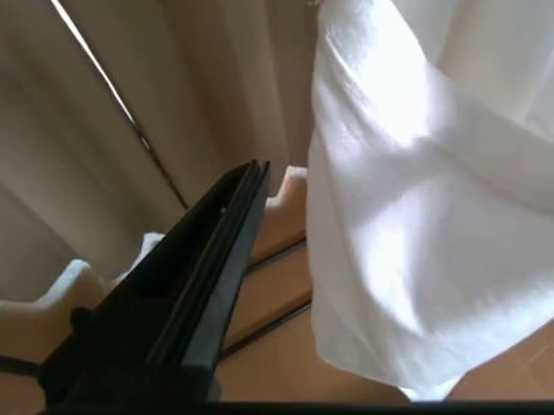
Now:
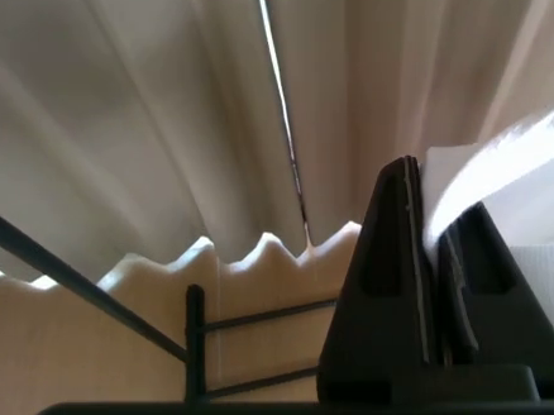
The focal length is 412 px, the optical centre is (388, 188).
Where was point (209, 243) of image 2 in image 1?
[84, 264]
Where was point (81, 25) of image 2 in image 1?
out of view
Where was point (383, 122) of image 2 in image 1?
[230, 82]
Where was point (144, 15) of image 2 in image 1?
out of view
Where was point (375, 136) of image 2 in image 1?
[226, 99]
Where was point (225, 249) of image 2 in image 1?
[104, 264]
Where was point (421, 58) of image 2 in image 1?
[246, 6]
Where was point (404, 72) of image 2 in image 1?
[233, 24]
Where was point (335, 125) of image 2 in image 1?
[178, 97]
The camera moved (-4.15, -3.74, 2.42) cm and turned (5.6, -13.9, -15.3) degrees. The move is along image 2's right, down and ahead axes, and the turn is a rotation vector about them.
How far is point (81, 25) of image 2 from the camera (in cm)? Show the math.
Same point in image 1: out of view, so can't triangulate
Estimated depth ~ 53.1 cm
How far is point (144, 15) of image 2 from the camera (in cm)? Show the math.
Same point in image 1: out of view, so can't triangulate
Estimated depth ~ 54.0 cm
